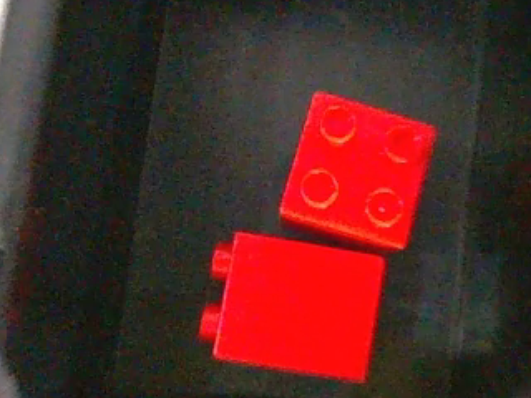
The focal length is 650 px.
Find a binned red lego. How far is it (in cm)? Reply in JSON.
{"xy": [360, 163], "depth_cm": 15.7}
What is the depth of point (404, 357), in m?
0.194
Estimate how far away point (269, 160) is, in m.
0.194
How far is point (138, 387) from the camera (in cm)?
18.5
